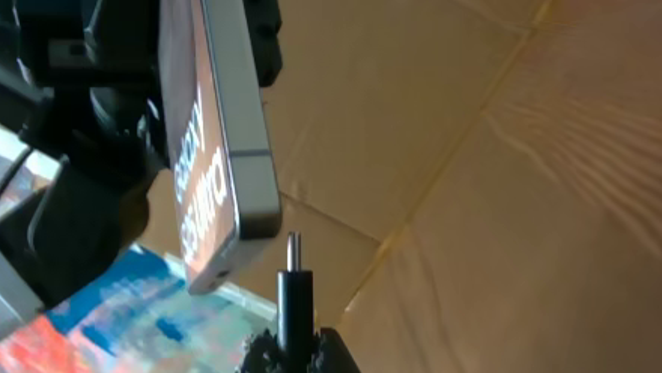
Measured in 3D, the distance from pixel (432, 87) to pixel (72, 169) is 607 mm.
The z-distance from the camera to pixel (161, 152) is 244 mm.
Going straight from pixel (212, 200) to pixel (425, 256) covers 612 mm.
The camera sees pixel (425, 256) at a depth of 683 mm.
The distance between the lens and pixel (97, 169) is 255 mm.
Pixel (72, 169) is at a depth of 242 mm.
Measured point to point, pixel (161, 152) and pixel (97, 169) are 43 mm apart.
